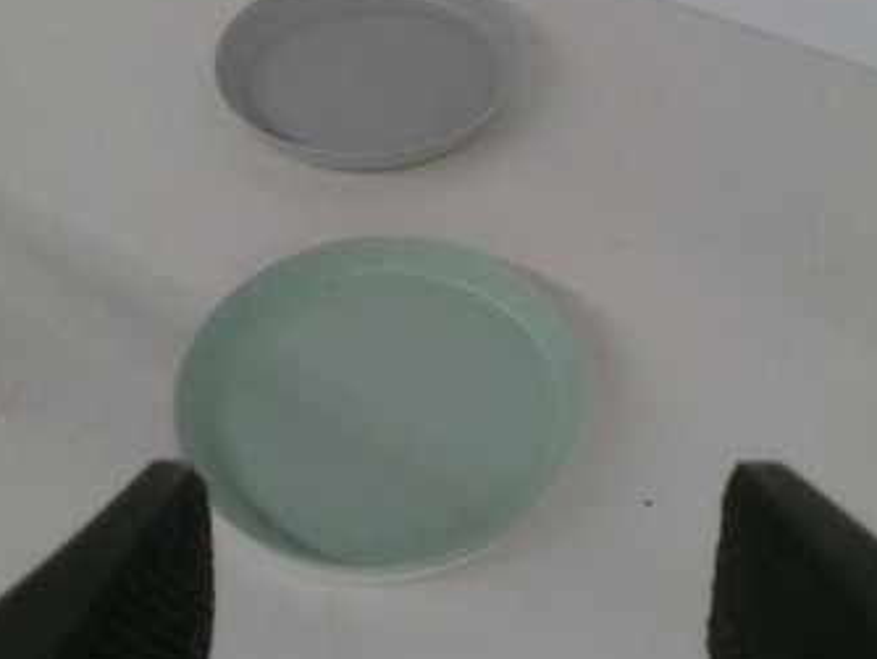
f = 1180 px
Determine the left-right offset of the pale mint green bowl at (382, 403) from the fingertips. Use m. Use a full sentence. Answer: The lateral move that lines the hand up with the pale mint green bowl at (382, 403) is 0.016 m left.
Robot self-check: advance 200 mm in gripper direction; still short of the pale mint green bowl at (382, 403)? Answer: Yep.
